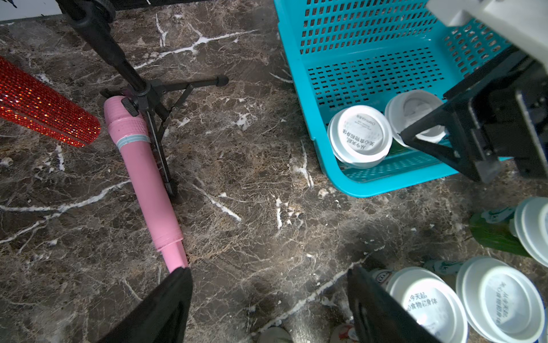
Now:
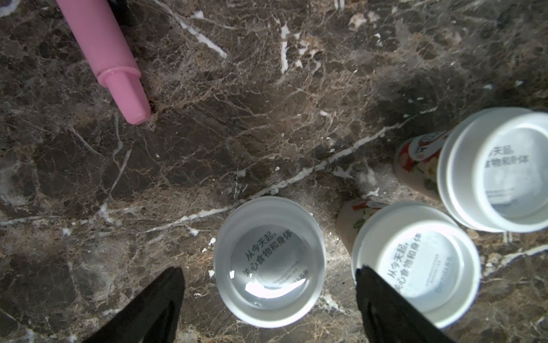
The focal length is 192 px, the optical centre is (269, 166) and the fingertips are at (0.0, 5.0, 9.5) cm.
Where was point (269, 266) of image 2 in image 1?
out of view
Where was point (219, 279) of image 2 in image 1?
out of view
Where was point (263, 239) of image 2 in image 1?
out of view
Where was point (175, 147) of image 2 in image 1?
[202, 290]
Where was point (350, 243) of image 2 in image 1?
out of view
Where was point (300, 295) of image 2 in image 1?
out of view
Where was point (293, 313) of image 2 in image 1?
out of view
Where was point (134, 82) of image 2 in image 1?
[178, 244]
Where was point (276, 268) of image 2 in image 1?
out of view
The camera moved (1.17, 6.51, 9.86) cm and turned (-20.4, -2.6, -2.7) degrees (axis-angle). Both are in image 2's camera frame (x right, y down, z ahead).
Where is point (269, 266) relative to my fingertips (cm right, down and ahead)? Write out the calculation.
Match in image 1: out of view, so can't triangulate
Depth by eye ≈ 11.7 cm
Right of the camera ≈ 0.0 cm
Down from the camera ≈ 5.7 cm
Offset = (right, down, depth) - fingertips = (0.0, 5.7, 11.7) - (0.0, 5.0, 9.5) = (0.0, 0.7, 2.2) cm
Would closing now pinch that exact spot? no
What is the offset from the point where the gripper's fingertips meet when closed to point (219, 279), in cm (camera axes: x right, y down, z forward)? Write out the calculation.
Match in image 1: out of view, so can't triangulate
Depth by eye ≈ 10.9 cm
Right of the camera ≈ -2.8 cm
Down from the camera ≈ 6.0 cm
Offset = (right, down, depth) - fingertips = (-2.8, 6.0, 10.9) - (0.0, 5.0, 9.5) = (-2.8, 1.0, 1.4) cm
Would closing now pinch that exact spot? maybe
